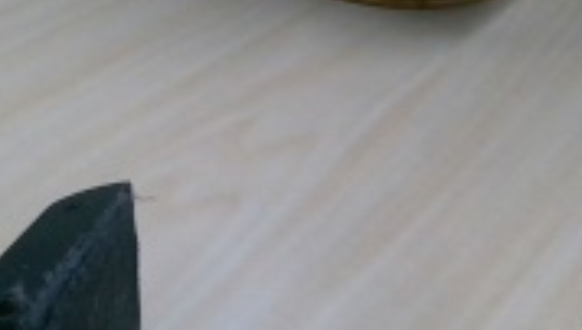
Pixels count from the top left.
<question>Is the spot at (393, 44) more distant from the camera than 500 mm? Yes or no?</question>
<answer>no</answer>
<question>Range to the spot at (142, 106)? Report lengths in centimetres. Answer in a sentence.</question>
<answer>From the viewpoint of this photo, the spot at (142, 106) is 26.7 cm away.</answer>
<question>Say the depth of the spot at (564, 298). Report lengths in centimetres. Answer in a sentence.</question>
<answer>From where the picture was taken, the spot at (564, 298) is about 22.5 cm away.</answer>
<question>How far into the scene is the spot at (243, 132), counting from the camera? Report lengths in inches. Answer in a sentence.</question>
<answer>Along the camera's viewing axis, the spot at (243, 132) is 10.4 in out.</answer>
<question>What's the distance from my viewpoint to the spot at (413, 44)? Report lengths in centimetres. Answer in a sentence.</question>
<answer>Measured from the camera, the spot at (413, 44) is 31.2 cm away.</answer>
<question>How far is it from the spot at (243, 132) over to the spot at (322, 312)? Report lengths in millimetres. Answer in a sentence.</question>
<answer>The vector from the spot at (243, 132) to the spot at (322, 312) has a length of 80 mm.</answer>
